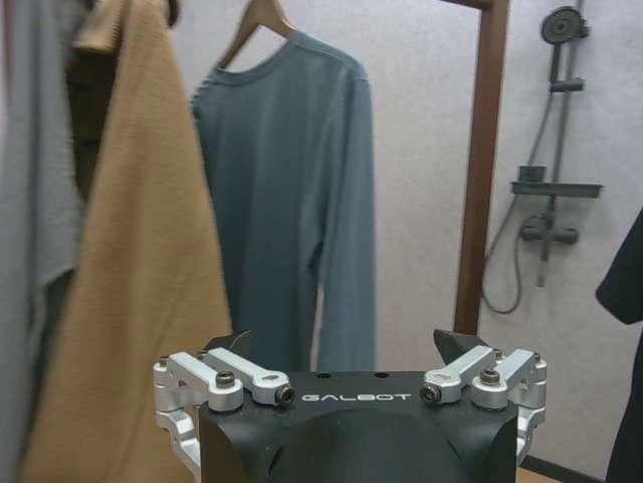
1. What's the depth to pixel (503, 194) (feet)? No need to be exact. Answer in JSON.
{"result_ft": 5}
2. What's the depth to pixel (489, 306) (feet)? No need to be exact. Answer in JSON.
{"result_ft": 5}
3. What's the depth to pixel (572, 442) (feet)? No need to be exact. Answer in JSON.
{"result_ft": 5}
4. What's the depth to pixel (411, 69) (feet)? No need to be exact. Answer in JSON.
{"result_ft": 6}
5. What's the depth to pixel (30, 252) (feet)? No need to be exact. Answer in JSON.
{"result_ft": 1}
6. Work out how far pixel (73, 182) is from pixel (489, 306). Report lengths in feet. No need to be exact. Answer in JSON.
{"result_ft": 5}
